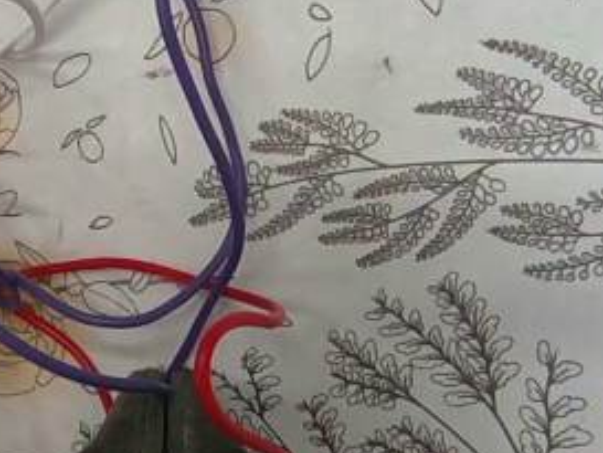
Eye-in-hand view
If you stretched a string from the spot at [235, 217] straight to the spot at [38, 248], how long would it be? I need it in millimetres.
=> roughly 38 mm
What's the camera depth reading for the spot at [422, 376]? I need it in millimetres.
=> It's roughly 143 mm from the lens.
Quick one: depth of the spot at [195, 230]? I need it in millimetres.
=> Somewhere near 148 mm.
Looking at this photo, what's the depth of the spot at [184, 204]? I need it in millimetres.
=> Roughly 148 mm from the viewpoint.
